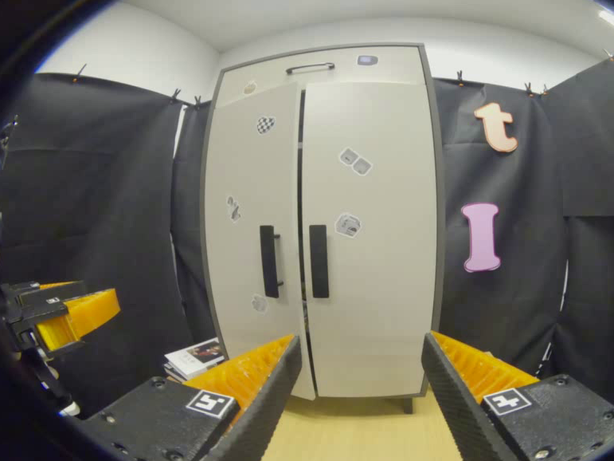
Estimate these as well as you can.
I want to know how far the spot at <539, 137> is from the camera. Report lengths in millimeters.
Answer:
727 mm or so.
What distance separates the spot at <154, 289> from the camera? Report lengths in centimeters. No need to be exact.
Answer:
Looks like 112 cm.
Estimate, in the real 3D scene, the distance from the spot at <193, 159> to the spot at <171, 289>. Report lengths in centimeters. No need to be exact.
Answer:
roughly 79 cm
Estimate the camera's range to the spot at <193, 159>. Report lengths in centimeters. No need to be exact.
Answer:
The spot at <193, 159> sits about 126 cm away.
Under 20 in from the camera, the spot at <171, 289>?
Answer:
No.
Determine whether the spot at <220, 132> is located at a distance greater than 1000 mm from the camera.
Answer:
No.
